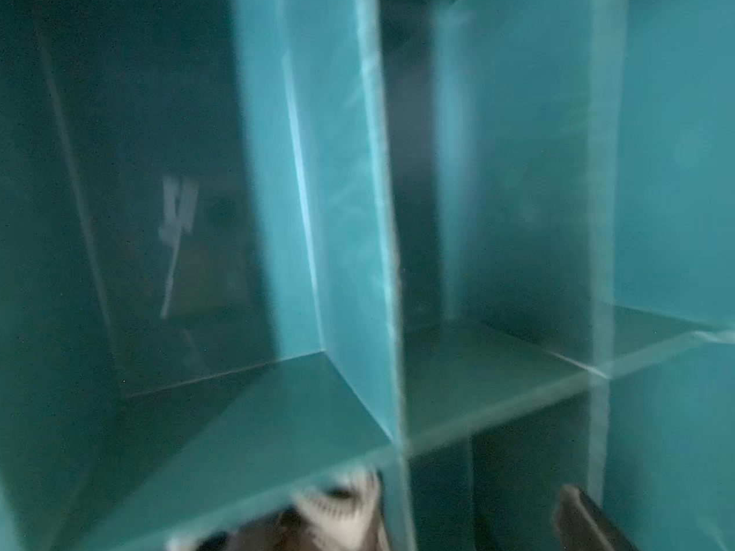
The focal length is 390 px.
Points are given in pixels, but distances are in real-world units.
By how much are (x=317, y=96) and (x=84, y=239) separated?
0.239 ft

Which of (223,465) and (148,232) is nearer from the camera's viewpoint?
(223,465)

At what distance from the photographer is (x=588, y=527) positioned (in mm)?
68

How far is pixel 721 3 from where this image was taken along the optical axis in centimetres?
11.0

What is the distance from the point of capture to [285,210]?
0.436 ft

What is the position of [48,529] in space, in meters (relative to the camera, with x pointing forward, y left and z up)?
(0.076, 0.057, -0.043)

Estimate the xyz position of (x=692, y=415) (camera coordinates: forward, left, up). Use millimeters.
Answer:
(128, -120, -48)

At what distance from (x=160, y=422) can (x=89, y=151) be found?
2.76 inches

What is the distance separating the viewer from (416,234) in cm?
15.2

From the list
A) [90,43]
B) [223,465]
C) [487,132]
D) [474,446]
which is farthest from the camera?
[474,446]

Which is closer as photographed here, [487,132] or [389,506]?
[389,506]

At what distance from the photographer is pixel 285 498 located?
0.259ft

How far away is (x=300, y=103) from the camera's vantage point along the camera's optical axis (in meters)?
0.12

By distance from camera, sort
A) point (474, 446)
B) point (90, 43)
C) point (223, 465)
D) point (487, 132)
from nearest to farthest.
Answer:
point (223, 465) → point (90, 43) → point (487, 132) → point (474, 446)

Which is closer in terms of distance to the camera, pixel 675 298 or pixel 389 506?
pixel 389 506

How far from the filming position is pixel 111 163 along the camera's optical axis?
11.6cm

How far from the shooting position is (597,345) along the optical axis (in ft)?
0.35

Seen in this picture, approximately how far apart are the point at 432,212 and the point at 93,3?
11.3 centimetres

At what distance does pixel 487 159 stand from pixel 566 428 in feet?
0.30

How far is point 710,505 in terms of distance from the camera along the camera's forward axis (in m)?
0.13

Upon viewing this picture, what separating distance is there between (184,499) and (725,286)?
162mm

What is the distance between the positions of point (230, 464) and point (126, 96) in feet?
0.31

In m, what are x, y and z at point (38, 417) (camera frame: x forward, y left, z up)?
(0.081, 0.062, -0.025)
